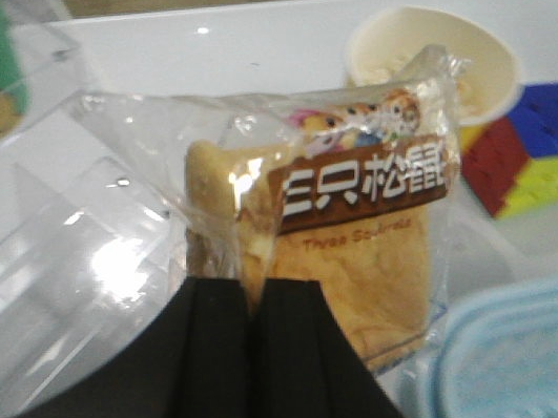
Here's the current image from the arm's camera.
How much jaw opening does the dark brown label require?
0.7 inches wide.
Find the distance between the dark brown label and the camera.
It's roughly 5.0 inches from the lens.
